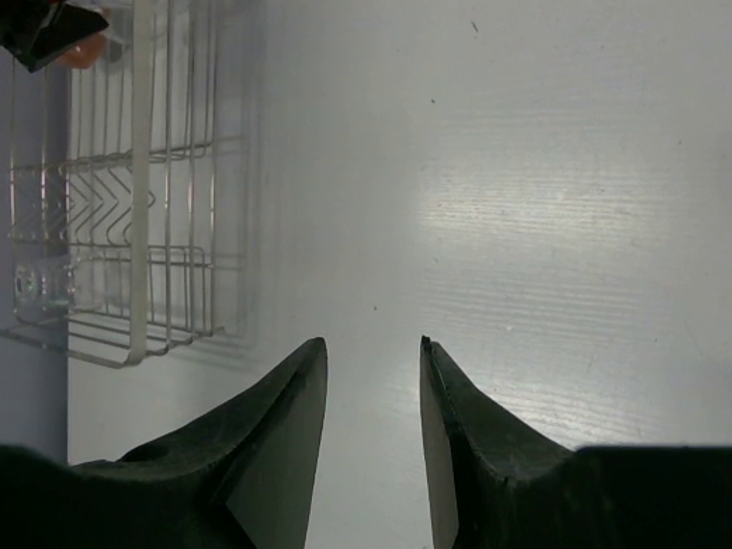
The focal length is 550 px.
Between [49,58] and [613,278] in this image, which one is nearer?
[613,278]

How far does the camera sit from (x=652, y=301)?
0.30m

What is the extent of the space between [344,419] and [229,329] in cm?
15.6

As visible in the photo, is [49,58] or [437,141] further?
[49,58]

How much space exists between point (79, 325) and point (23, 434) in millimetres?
166

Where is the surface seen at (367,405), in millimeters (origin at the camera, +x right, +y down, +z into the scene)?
(1, 102, 427)

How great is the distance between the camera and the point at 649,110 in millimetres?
301

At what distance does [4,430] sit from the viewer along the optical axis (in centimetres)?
71.2

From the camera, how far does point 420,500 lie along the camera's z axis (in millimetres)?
399

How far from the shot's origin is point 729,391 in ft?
0.91

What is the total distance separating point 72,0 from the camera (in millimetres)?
485

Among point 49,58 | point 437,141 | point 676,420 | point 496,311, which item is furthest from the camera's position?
point 49,58

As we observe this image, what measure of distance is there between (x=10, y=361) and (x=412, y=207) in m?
0.60

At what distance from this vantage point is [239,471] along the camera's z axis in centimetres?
7.3

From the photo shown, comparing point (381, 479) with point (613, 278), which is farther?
point (381, 479)

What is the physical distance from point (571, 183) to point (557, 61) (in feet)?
0.25

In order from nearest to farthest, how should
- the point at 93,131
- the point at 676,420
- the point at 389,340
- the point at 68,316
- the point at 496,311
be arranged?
the point at 676,420 → the point at 496,311 → the point at 389,340 → the point at 93,131 → the point at 68,316

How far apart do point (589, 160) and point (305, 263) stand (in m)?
0.24

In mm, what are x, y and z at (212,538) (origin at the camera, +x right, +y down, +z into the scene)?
(-18, 31, 64)

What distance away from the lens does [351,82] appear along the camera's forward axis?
0.43 meters

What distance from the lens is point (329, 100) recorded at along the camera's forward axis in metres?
0.45

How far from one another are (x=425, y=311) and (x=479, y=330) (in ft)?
0.15

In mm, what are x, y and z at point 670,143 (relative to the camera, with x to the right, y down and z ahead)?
(168, -72, 295)
